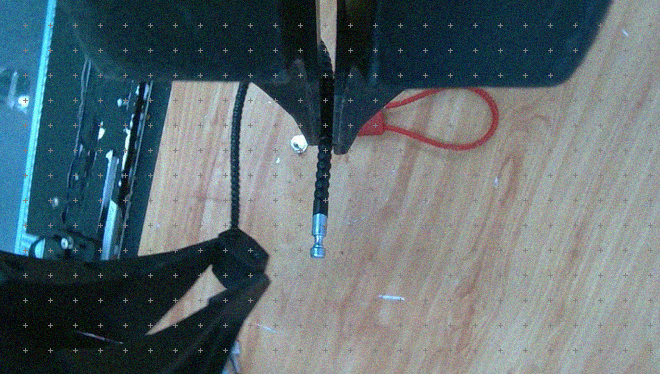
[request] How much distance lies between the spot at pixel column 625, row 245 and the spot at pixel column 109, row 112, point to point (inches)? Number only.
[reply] 21.7
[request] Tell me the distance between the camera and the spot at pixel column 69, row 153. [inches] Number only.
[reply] 15.6
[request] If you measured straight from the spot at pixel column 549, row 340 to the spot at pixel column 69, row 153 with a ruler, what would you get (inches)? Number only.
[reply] 22.3
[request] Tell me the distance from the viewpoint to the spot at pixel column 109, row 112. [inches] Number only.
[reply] 15.1
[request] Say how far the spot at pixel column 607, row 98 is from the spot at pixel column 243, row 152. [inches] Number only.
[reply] 13.8
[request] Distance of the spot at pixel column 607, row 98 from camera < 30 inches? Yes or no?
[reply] yes
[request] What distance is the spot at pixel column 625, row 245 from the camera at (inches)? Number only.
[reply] 12.2
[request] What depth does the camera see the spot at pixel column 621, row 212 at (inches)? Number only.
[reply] 12.1
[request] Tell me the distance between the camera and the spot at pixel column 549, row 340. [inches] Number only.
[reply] 13.1
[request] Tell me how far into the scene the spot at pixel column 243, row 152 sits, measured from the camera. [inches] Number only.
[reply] 14.2
